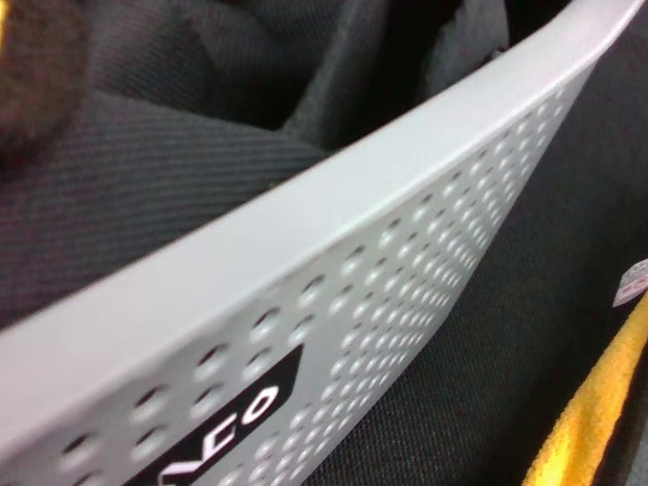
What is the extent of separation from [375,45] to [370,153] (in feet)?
0.124

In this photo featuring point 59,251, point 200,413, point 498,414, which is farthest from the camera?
point 498,414

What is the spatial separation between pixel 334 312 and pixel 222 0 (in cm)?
6.4

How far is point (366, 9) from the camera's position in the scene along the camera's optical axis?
124 mm

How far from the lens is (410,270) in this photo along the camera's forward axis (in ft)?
0.512

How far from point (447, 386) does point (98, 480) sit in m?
0.191

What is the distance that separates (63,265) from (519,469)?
21.5cm

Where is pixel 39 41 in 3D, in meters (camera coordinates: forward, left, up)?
(0.087, 0.033, 0.023)

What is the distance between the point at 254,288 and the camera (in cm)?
8.1

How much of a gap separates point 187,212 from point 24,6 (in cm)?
3.1

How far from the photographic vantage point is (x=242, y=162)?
0.095m

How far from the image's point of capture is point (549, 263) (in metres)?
0.326

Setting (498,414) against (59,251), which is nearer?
(59,251)

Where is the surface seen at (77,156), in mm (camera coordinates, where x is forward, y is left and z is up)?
(82, 27, 10)

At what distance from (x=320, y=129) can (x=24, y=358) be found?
0.196 ft

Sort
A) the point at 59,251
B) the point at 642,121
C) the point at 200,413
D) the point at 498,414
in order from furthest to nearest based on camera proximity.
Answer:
the point at 642,121
the point at 498,414
the point at 200,413
the point at 59,251

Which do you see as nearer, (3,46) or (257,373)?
(3,46)

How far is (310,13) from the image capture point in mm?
153

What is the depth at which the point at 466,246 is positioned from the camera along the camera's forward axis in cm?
19.5

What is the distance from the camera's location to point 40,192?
0.079 meters

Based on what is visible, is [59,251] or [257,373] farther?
[257,373]

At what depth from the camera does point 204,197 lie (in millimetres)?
90

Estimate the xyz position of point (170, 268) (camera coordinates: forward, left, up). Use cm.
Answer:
(7.9, 1.6, -0.3)
